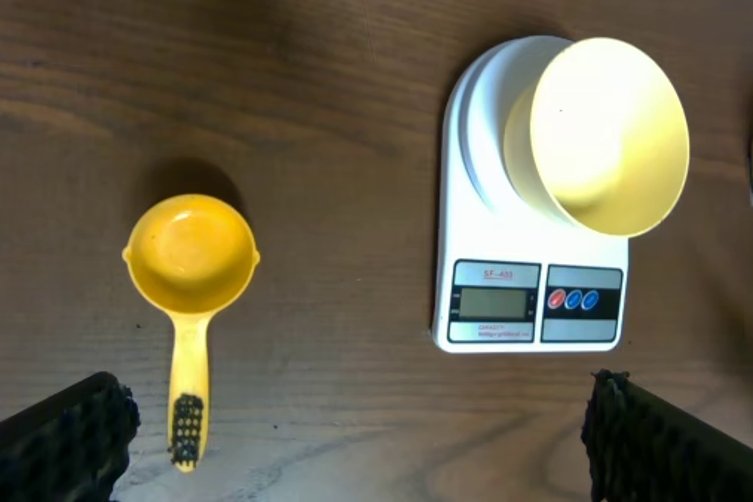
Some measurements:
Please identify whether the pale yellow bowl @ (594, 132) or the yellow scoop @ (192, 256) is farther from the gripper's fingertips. The pale yellow bowl.
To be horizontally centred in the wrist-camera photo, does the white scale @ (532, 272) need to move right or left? Left.
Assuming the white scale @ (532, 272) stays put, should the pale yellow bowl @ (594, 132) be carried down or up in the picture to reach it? Down.
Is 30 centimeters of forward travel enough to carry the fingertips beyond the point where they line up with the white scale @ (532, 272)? Yes.
